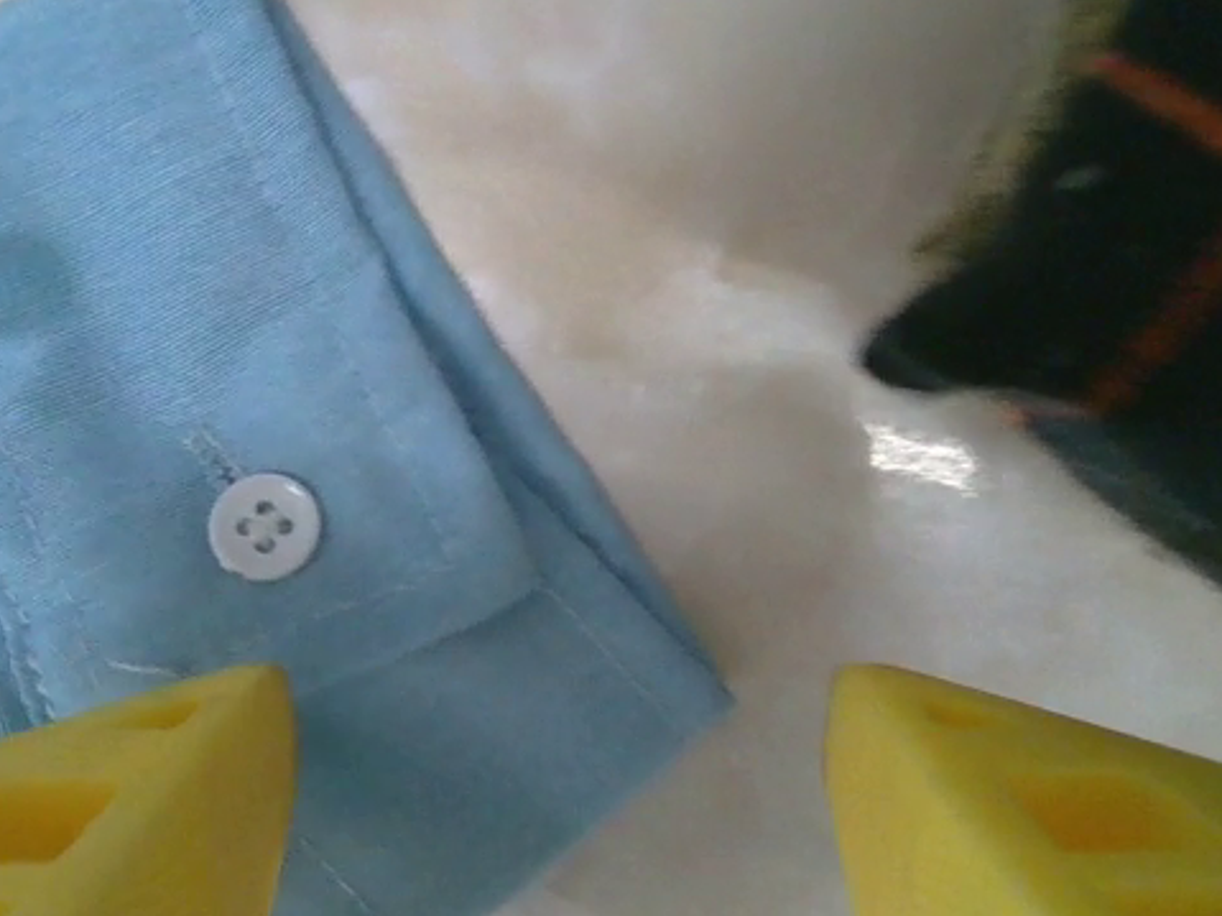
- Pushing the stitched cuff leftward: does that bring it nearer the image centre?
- No
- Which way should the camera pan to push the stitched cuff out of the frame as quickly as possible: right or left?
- Right
